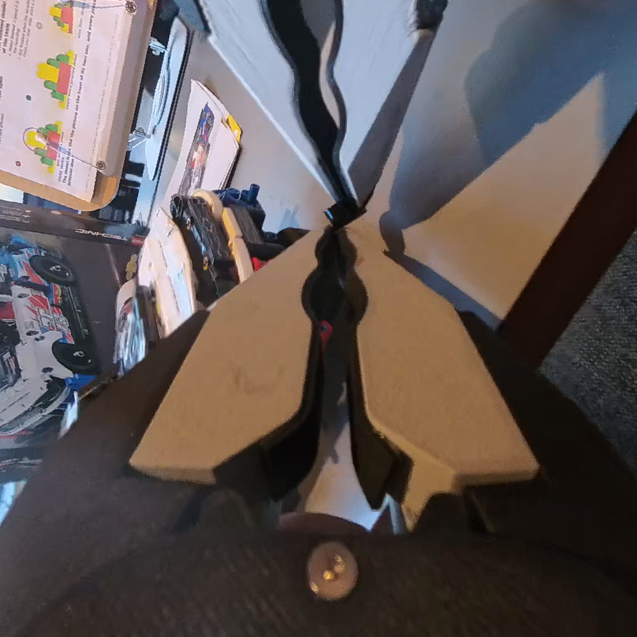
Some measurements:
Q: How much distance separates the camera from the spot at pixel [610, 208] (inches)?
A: Approx. 4.2 inches
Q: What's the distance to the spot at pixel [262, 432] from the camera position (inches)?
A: Approx. 2.8 inches
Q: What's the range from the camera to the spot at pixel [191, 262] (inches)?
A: Approx. 6.5 inches
